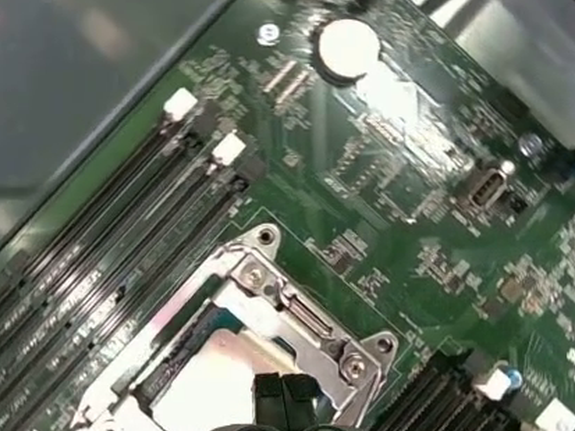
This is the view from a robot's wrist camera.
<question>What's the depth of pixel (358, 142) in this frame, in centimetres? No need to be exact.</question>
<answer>Maybe 19 centimetres.</answer>
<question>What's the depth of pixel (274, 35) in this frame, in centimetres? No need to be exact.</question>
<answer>Maybe 19 centimetres.</answer>
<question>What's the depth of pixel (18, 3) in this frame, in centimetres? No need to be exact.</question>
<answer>Maybe 8 centimetres.</answer>
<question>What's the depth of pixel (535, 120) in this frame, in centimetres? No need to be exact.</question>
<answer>Maybe 20 centimetres.</answer>
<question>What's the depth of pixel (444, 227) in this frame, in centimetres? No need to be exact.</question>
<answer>Maybe 20 centimetres.</answer>
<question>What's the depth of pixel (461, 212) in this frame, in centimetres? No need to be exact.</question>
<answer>Maybe 20 centimetres.</answer>
